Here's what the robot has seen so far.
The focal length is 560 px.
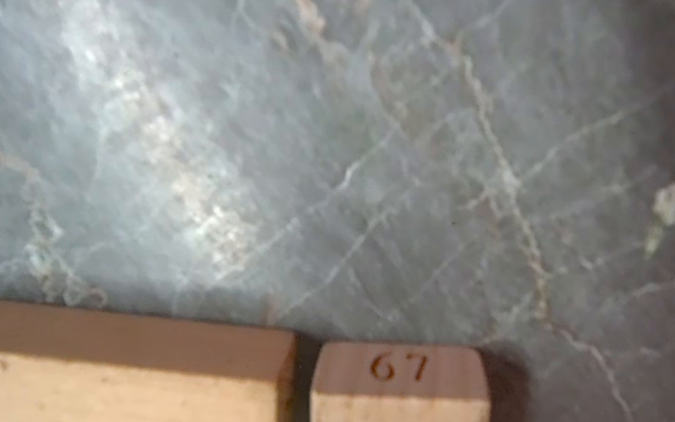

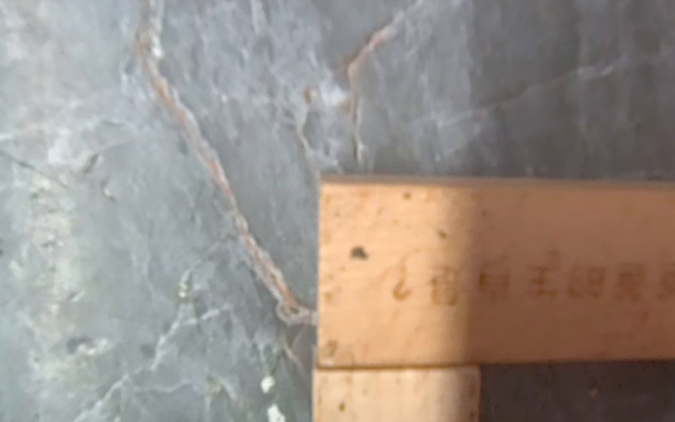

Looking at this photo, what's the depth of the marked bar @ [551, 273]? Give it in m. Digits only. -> 0.081
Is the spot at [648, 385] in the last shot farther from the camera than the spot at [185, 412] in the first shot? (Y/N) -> Y
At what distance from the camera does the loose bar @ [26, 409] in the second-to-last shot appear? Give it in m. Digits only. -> 0.081
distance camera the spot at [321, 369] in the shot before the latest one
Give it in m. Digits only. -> 0.079
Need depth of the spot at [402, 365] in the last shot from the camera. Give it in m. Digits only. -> 0.081
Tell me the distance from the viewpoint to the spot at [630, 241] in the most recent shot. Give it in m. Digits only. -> 0.081
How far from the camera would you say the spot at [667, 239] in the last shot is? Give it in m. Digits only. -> 0.081
